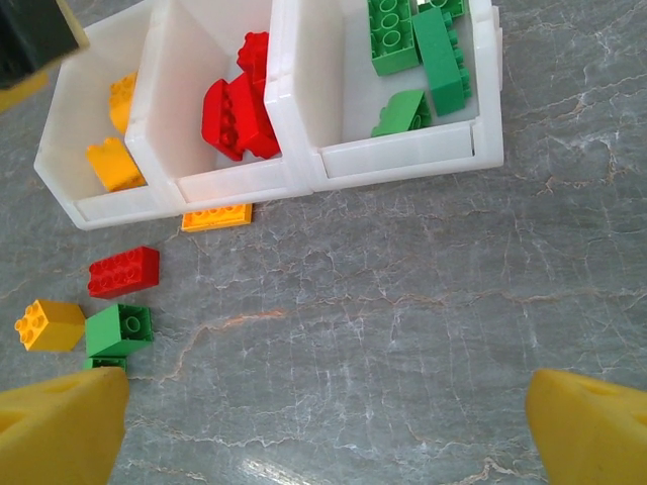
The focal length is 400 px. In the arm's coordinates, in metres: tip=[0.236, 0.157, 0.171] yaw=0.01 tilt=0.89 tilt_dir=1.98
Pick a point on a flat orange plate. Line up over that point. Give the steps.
Flat orange plate: at (216, 216)
Where the gripper would land: (447, 381)
Error right in the image ≈ -0.163 m
Error up in the image ≈ 0.125 m
Image right, in the arm's axes = (cos(yaw), sin(yaw)) = (cos(0.01), sin(0.01)) = (1.000, 0.010)
Image up, in the arm's axes = (-sin(yaw), cos(yaw)) = (-0.010, 1.000)
Move = error right × image right + error up × image up = -0.163 × (1.000, 0.010) + 0.125 × (-0.010, 1.000) = (-0.164, 0.123) m
Target = tip + move = (0.236, 0.157) + (-0.164, 0.123) = (0.072, 0.280) m
Distance to move = √((-0.164)² + 0.123²) = 0.205 m
Already lined up (within 0.02 m)? 0.205 ≥ 0.02, so no
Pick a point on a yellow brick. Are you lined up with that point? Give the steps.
Yellow brick: at (49, 324)
Where the gripper would land: (447, 381)
Error right in the image ≈ -0.318 m
Error up in the image ≈ 0.046 m
Image right, in the arm's axes = (cos(yaw), sin(yaw)) = (cos(0.01), sin(0.01)) = (1.000, 0.010)
Image up, in the arm's axes = (-sin(yaw), cos(yaw)) = (-0.010, 1.000)
Move = error right × image right + error up × image up = -0.318 × (1.000, 0.010) + 0.046 × (-0.010, 1.000) = (-0.318, 0.043) m
Target = tip + move = (0.236, 0.157) + (-0.318, 0.043) = (-0.082, 0.200) m
Distance to move = √((-0.318)² + 0.043²) = 0.321 m
Lined up (within 0.02 m)? 0.321 ≥ 0.02, so no
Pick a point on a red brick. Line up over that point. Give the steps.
Red brick: at (123, 271)
Where the gripper would land: (447, 381)
Error right in the image ≈ -0.257 m
Error up in the image ≈ 0.091 m
Image right, in the arm's axes = (cos(yaw), sin(yaw)) = (cos(0.01), sin(0.01)) = (1.000, 0.010)
Image up, in the arm's axes = (-sin(yaw), cos(yaw)) = (-0.010, 1.000)
Move = error right × image right + error up × image up = -0.257 × (1.000, 0.010) + 0.091 × (-0.010, 1.000) = (-0.258, 0.088) m
Target = tip + move = (0.236, 0.157) + (-0.258, 0.088) = (-0.022, 0.245) m
Distance to move = √((-0.258)² + 0.088²) = 0.273 m
Already lined up (within 0.02 m)? 0.273 ≥ 0.02, so no
